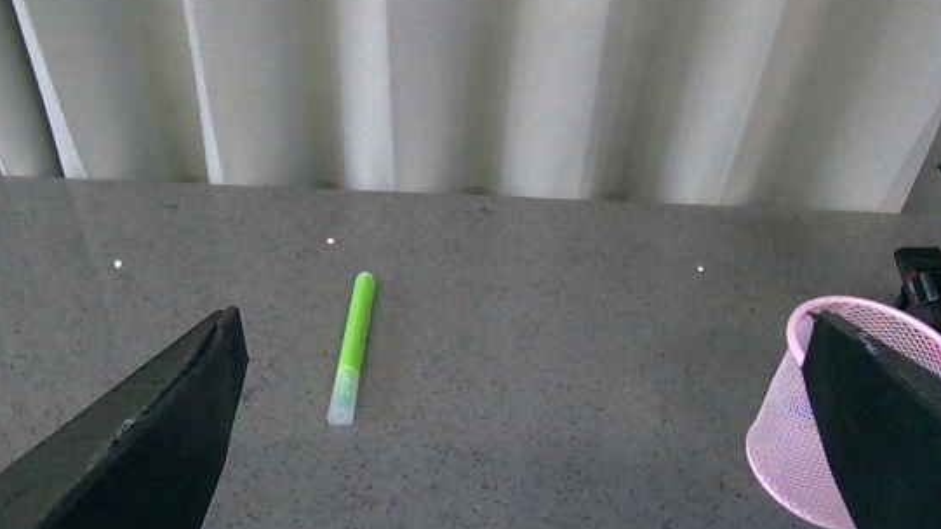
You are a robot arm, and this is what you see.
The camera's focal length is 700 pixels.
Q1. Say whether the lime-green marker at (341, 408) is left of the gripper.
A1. yep

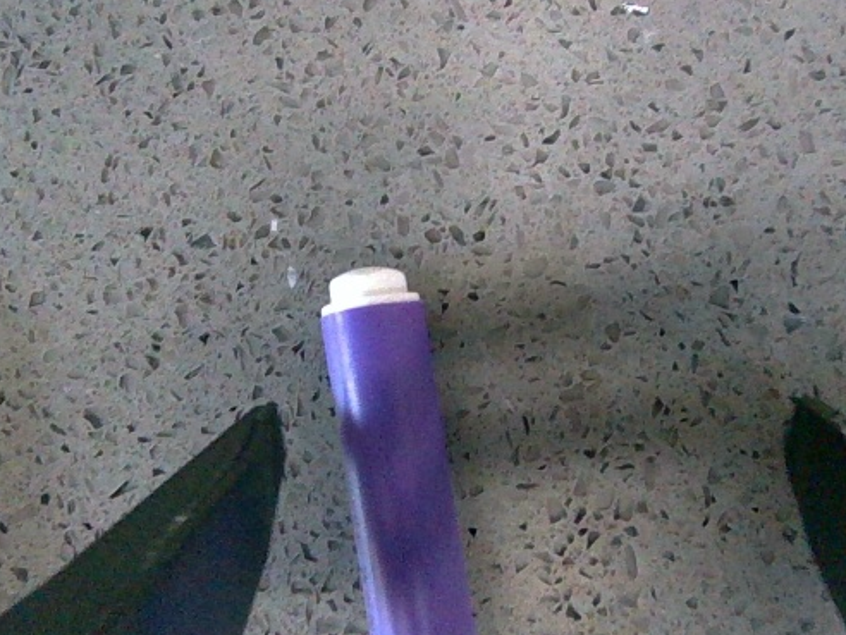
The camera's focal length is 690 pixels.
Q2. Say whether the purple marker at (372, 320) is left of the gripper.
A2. yep

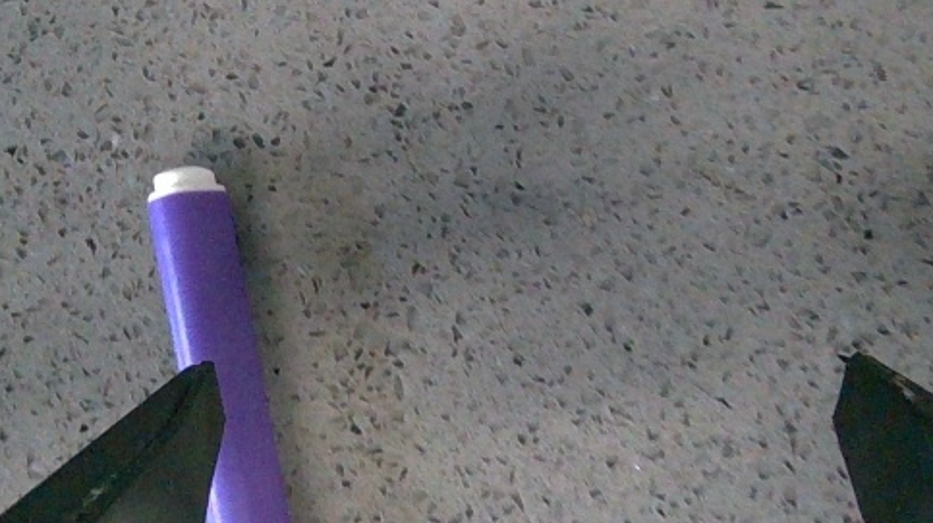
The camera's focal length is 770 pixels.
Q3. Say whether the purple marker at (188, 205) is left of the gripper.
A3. yep

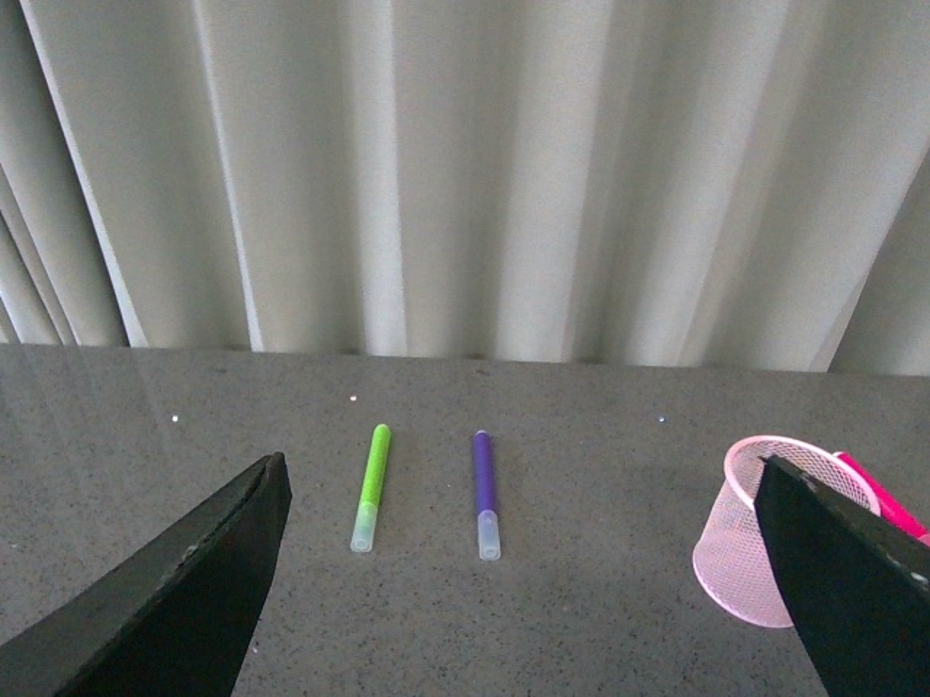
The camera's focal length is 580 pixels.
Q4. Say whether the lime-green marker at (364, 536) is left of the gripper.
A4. yep

